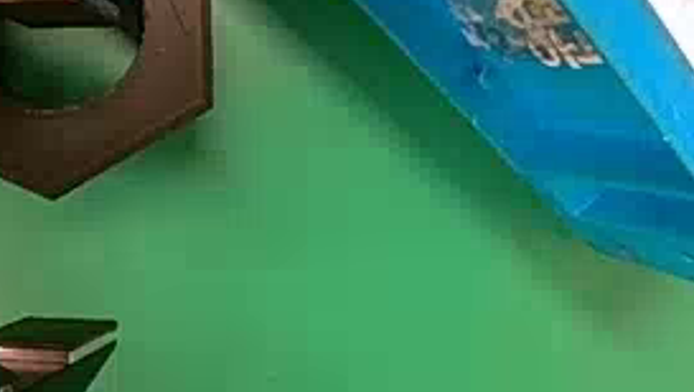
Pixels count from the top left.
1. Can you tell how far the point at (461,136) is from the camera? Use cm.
25.4 cm
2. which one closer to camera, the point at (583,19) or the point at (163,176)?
The point at (583,19)
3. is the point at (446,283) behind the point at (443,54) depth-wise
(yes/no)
Yes
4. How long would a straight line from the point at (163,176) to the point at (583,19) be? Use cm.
15.7 cm
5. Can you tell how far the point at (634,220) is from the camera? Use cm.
22.3 cm
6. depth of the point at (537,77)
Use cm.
20.7 cm
